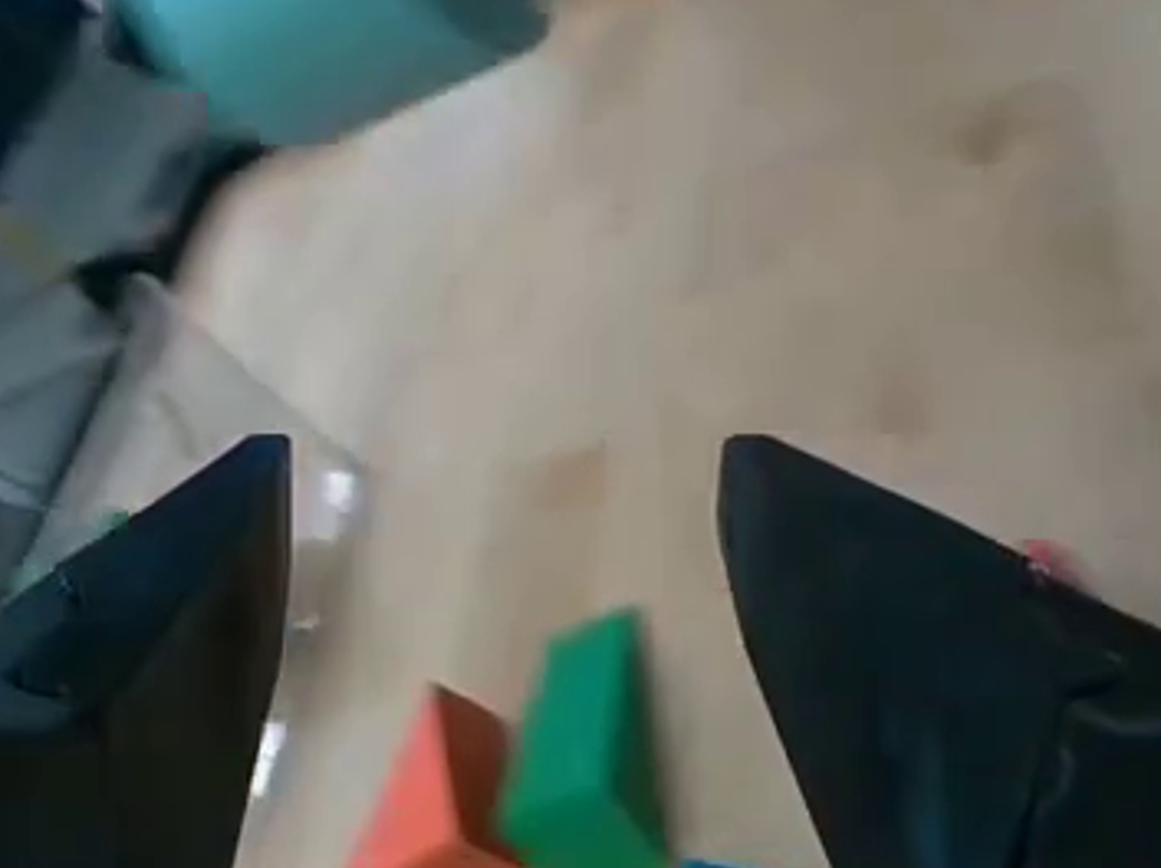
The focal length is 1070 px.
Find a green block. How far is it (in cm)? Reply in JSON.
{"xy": [583, 826], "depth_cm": 23.3}
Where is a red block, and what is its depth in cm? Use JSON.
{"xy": [429, 836], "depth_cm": 24.7}
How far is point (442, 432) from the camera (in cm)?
38.3
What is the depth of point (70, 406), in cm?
61.2
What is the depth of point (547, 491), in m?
0.33
